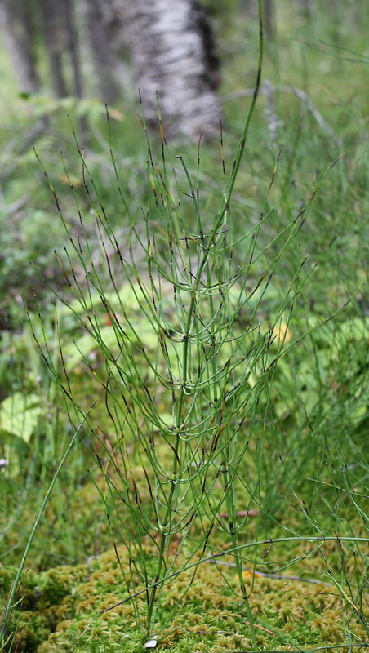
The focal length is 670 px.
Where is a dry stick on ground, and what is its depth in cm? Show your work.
Position in the image: (273, 575)
Edge pixels: (206, 560), (331, 584)
Size in the image = sqrt((331 - 206)^2 + (584 - 560)^2) = 127 px
Physical size: about 11.0 cm
Distance from the camera = focal length * physical size / size in the image = 670 * 11.0 / 127 = 58.0 cm
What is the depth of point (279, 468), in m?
0.644
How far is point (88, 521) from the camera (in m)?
0.664
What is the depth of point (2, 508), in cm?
64.2
